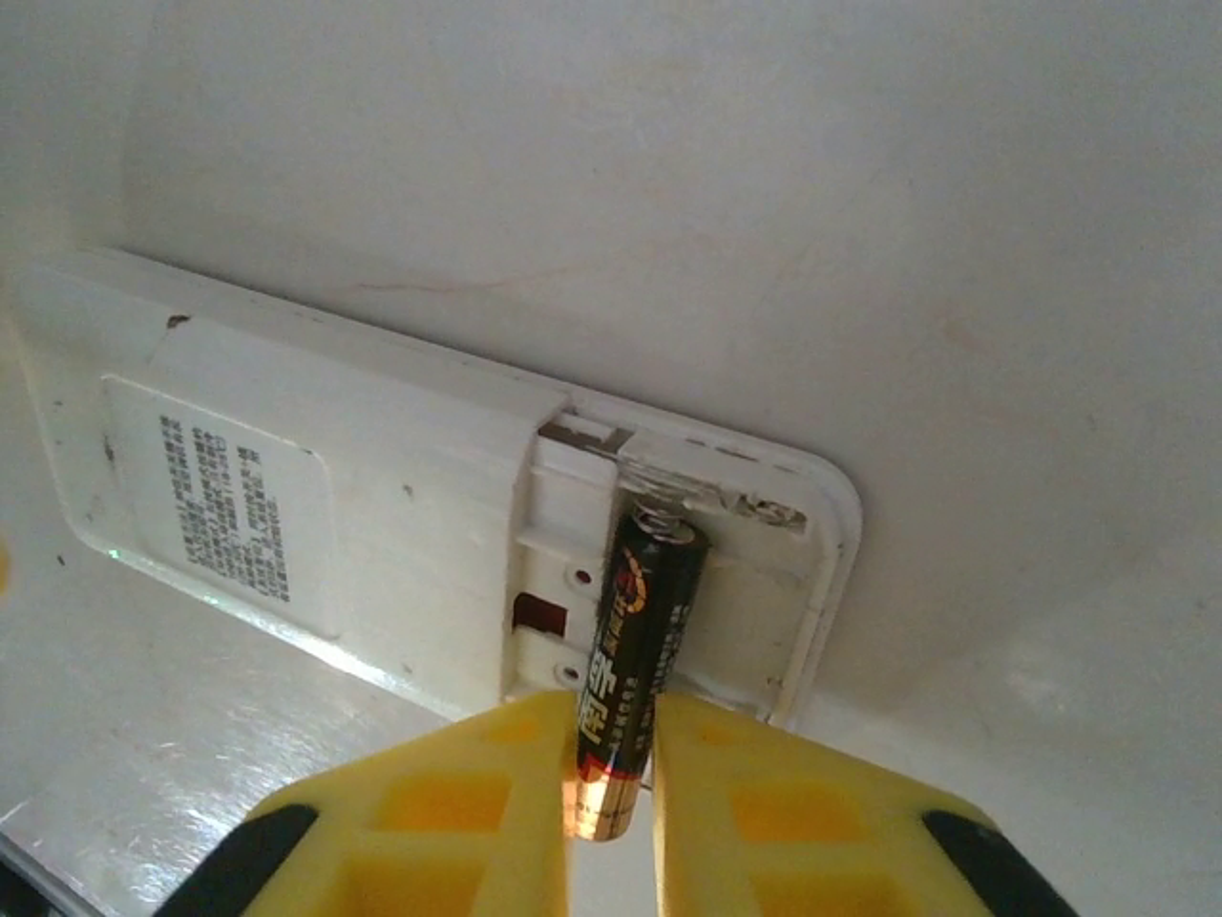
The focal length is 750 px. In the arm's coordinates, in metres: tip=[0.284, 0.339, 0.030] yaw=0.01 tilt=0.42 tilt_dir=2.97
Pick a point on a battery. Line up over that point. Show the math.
Battery: pixel (640, 660)
Spot straight below the gripper: (618, 727)
Offset right in the picture ≈ 0.003 m
Offset up in the picture ≈ 0.013 m
Picture right, in the arm's axes = (cos(yaw), sin(yaw)) = (cos(0.01), sin(0.01)) = (1.000, 0.010)
Picture up, in the arm's axes = (-sin(yaw), cos(yaw)) = (-0.010, 1.000)
Move = offset right × picture right + offset up × picture up = 0.003 × (1.000, 0.010) + 0.013 × (-0.010, 1.000) = (0.003, 0.013) m
Target = tip + move = (0.284, 0.339) + (0.003, 0.013) = (0.287, 0.352) m
Length of the move = √(0.003² + 0.013²) = 0.013 m
Already lined up (within 0.02 m)? 0.013 < 0.02, so yes
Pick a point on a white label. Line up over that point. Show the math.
White label: pixel (210, 507)
Spot straight below the gripper: (618, 727)
Offset right in the picture ≈ -0.062 m
Offset up in the picture ≈ 0.020 m
Picture right, in the arm's axes = (cos(yaw), sin(yaw)) = (cos(0.01), sin(0.01)) = (1.000, 0.010)
Picture up, in the arm's axes = (-sin(yaw), cos(yaw)) = (-0.010, 1.000)
Move = offset right × picture right + offset up × picture up = -0.062 × (1.000, 0.010) + 0.020 × (-0.010, 1.000) = (-0.062, 0.019) m
Target = tip + move = (0.284, 0.339) + (-0.062, 0.019) = (0.222, 0.358) m
Length of the move = √((-0.062)² + 0.019²) = 0.065 m
Already lined up (within 0.02 m)? 0.065 ≥ 0.02, so no
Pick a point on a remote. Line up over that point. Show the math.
Remote: pixel (411, 480)
Spot straight below the gripper: (618, 727)
Offset right in the picture ≈ -0.027 m
Offset up in the picture ≈ 0.029 m
Picture right, in the arm's axes = (cos(yaw), sin(yaw)) = (cos(0.01), sin(0.01)) = (1.000, 0.010)
Picture up, in the arm's axes = (-sin(yaw), cos(yaw)) = (-0.010, 1.000)
Move = offset right × picture right + offset up × picture up = -0.027 × (1.000, 0.010) + 0.029 × (-0.010, 1.000) = (-0.027, 0.029) m
Target = tip + move = (0.284, 0.339) + (-0.027, 0.029) = (0.257, 0.368) m
Length of the move = √((-0.027)² + 0.029²) = 0.040 m
Already lined up (within 0.02 m)? 0.040 ≥ 0.02, so no
